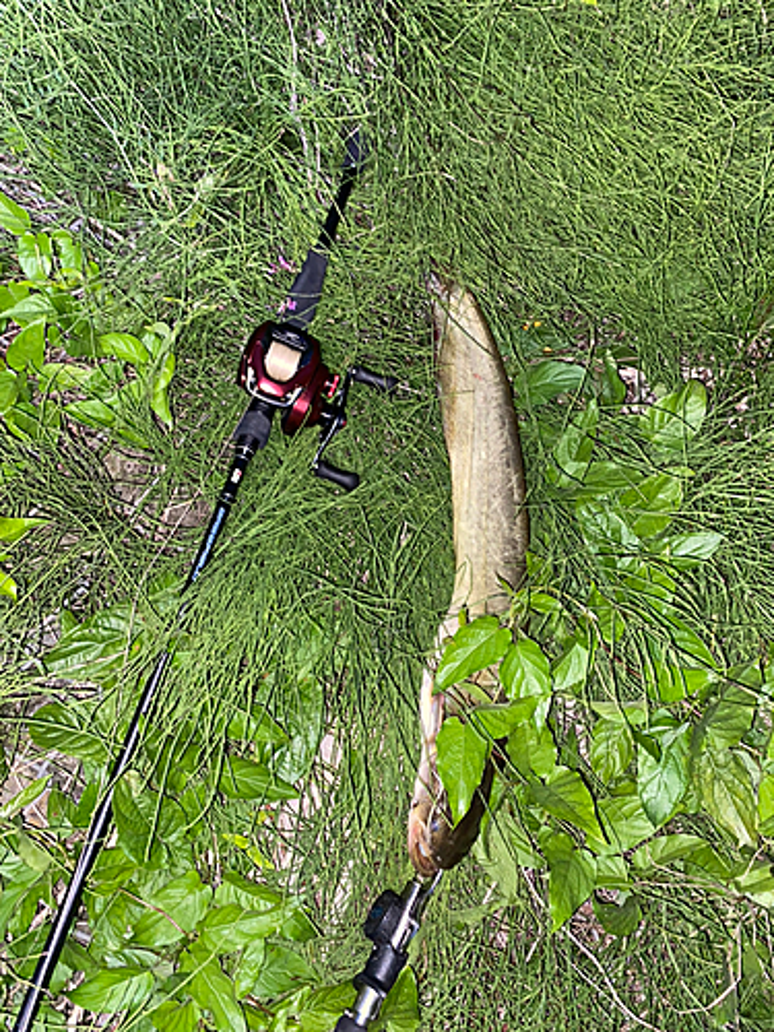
[request] Is it the case that the fish at (475, 545) lies farther from the camera than the green leaf at (461, 764)?
[A] No
[B] Yes
[reply] B
[request] How far is the spot at pixel (583, 157) to the spot at pixel (434, 48)?
[A] 15.2cm
[B] 9.8cm
[reply] A
[request] What depth would a depth sensor at the camera report for the spot at pixel (583, 157)?
[A] 195.3cm
[B] 69.7cm
[C] 326.9cm
[D] 116.7cm
[reply] B
[request] Compute the depth of the spot at pixel (479, 506) in camera coordinates.
[A] 33.6cm
[B] 63.3cm
[C] 119.1cm
[D] 17.8cm
[reply] B
[request] How far does the camera sit from the spot at pixel (618, 552)?
[A] 62.2cm
[B] 124.1cm
[C] 87.8cm
[reply] A
